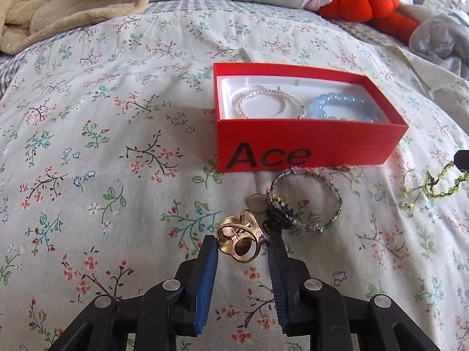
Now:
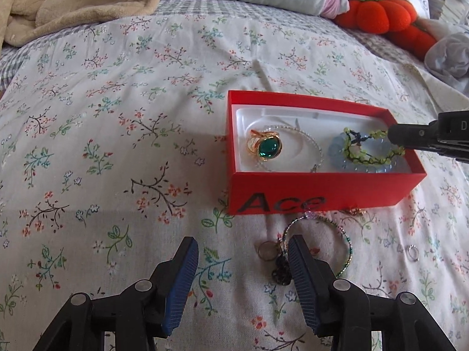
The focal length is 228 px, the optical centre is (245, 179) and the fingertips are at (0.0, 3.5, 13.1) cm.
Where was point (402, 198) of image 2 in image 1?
[389, 155]
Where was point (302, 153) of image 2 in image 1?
[285, 111]
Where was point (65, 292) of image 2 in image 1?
[60, 254]
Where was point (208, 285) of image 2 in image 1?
[199, 236]
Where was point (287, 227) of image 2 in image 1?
[274, 180]
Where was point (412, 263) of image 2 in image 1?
[407, 218]
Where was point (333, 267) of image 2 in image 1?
[323, 216]
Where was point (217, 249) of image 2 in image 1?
[208, 202]
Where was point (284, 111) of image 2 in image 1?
[266, 80]
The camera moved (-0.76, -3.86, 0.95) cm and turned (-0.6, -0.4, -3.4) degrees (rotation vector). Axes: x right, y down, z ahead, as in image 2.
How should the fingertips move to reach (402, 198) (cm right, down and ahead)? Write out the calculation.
Same point in image 1: (389, 155)
Lens distortion: too large to triangulate
Depth by eye ≈ 19.5 cm
Right of the camera ≈ 16.3 cm
Down from the camera ≈ 1.9 cm
From the fingertips = (right, down, depth) − fingertips = (16.3, 1.9, 19.5) − (0.0, 3.5, 13.1) = (16.3, -1.6, 6.4) cm
Between the fingers? no
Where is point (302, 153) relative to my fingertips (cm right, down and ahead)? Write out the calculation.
Same point in image 1: (285, 111)
Lens distortion: too large to triangulate
Depth by eye ≈ 18.8 cm
Right of the camera = (x − centre x) × depth / focal length = (302 − 245) × 18.8 / 228 = 4.7 cm
Down from the camera = (y − centre y) × depth / focal length = (153 − 179) × 18.8 / 228 = -2.1 cm
From the fingertips = (right, down, depth) − fingertips = (4.7, -2.1, 18.8) − (0.0, 3.5, 13.1) = (4.7, -5.6, 5.7) cm
Between the fingers? no
